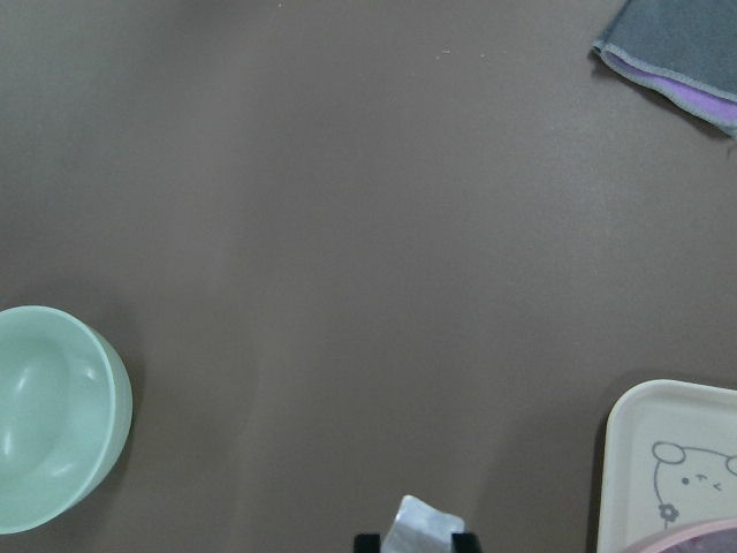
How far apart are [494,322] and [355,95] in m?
0.202

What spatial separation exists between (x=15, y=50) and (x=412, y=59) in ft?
1.166

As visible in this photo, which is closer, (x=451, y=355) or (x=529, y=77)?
(x=451, y=355)

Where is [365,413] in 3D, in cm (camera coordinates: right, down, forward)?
(-0.3, 9.1, 35.0)

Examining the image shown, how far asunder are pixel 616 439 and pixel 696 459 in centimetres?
4.7

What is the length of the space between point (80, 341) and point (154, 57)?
245 millimetres

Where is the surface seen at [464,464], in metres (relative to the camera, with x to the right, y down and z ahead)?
(0.059, 0.119, 0.333)

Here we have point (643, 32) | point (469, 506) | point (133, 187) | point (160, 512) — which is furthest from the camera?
point (133, 187)

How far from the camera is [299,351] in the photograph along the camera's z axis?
0.366 meters

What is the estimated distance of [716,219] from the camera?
0.348 metres

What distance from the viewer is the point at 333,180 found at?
0.395 meters

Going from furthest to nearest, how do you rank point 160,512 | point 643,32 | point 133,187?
point 133,187
point 643,32
point 160,512

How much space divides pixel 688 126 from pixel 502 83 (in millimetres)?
130

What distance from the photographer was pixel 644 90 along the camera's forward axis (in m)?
0.376

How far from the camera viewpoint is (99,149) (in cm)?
43.1

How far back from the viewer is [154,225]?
40.7cm

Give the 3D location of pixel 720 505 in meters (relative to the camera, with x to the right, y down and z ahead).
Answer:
(0.202, 0.133, 0.306)

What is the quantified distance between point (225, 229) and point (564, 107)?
0.263 metres

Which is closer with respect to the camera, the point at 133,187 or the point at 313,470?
the point at 313,470

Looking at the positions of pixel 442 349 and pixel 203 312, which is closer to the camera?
pixel 442 349

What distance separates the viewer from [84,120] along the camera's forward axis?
44.1cm

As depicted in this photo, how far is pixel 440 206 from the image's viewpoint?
1.239ft

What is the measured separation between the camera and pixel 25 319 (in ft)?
1.145
